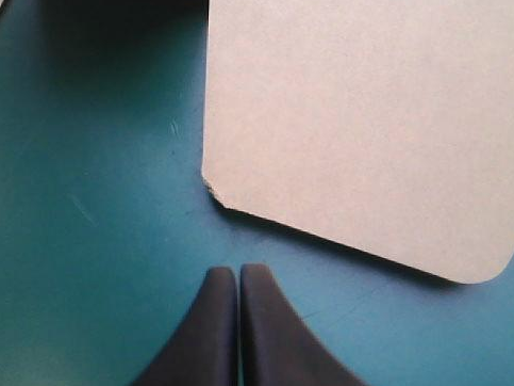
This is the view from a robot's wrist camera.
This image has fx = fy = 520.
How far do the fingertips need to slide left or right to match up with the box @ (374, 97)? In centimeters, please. 6.4 cm to the right
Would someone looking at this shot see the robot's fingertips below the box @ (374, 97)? yes
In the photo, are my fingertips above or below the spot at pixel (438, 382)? above
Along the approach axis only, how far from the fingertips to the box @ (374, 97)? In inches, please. 5.2 in
